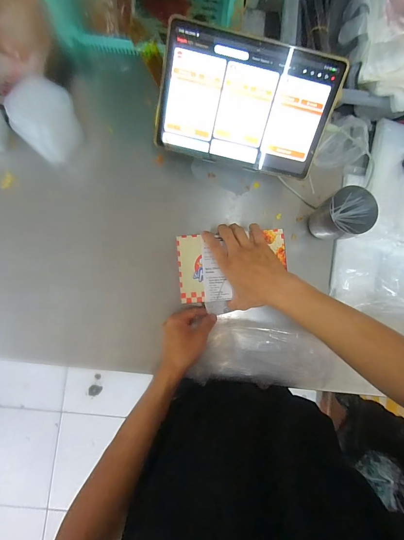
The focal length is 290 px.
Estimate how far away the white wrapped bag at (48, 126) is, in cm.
46.6
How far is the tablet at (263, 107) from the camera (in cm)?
44.3
